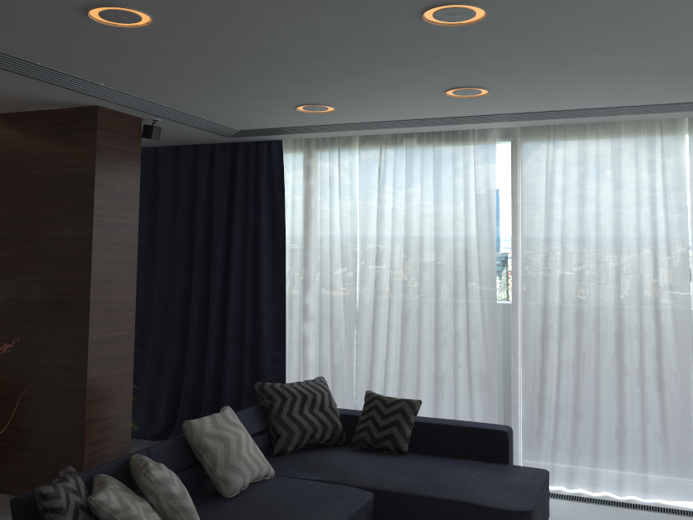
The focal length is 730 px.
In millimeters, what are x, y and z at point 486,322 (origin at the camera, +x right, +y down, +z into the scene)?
(1036, 461, 5418)

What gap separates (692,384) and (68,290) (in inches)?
162

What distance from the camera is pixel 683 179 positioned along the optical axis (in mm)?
4872

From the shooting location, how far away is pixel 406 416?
16.0 ft

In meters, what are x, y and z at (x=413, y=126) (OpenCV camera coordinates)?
(0.49, -0.97, 5.24)

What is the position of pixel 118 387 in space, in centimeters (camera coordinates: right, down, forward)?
(-153, 85, 495)

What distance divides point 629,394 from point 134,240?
355cm

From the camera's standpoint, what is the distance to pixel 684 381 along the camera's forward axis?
192 inches

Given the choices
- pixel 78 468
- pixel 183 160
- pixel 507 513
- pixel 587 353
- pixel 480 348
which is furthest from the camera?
pixel 183 160

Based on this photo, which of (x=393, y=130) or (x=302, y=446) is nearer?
(x=302, y=446)

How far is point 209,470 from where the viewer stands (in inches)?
155

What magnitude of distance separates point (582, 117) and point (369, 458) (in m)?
2.62

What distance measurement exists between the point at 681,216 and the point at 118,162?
12.5ft

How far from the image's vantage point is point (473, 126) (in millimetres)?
5226

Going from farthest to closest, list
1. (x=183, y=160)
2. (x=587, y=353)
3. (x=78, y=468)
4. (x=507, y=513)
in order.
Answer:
(x=183, y=160) > (x=587, y=353) > (x=78, y=468) > (x=507, y=513)

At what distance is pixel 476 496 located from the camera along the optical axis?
159 inches

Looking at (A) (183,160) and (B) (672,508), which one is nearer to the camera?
(B) (672,508)

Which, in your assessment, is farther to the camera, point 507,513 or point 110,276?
point 110,276

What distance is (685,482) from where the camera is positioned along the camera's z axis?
16.0ft

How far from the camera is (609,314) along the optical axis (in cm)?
509

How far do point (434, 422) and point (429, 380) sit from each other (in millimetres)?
724

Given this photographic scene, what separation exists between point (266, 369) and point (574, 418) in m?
2.41

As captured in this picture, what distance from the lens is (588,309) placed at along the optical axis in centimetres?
513
